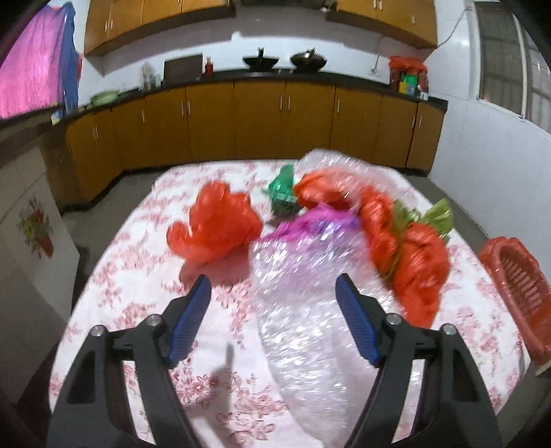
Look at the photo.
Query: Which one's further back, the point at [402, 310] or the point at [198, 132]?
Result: point at [198, 132]
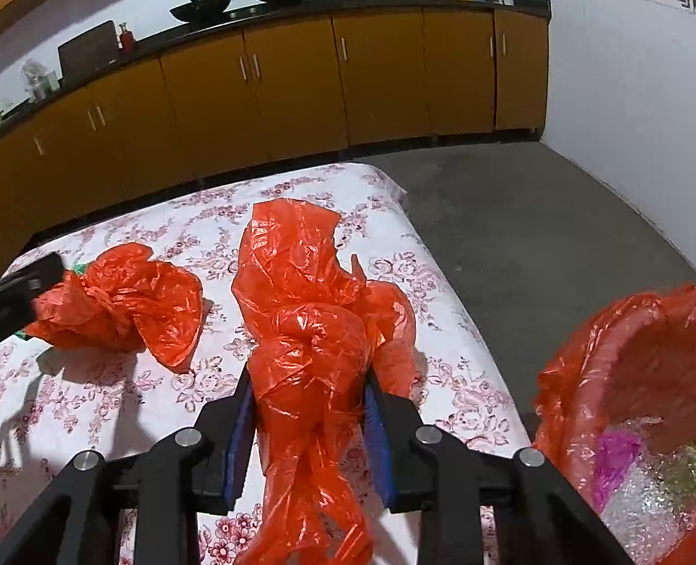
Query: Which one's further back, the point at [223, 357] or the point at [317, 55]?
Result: point at [317, 55]
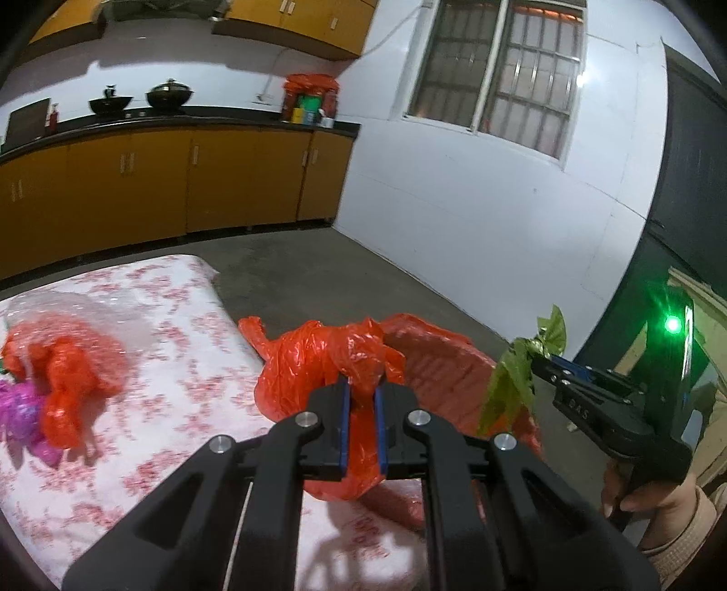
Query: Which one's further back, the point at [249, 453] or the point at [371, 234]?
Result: point at [371, 234]
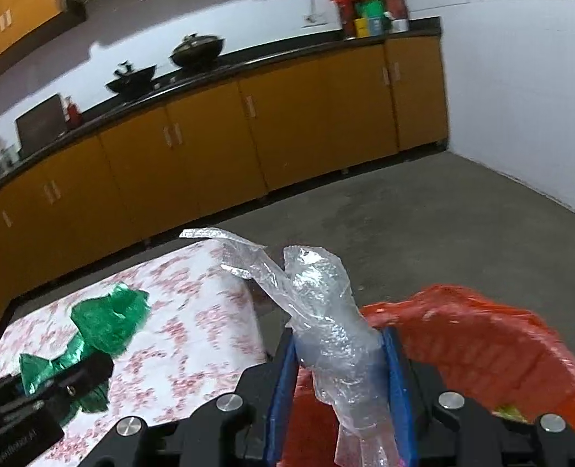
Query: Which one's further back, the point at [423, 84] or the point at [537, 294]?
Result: point at [423, 84]
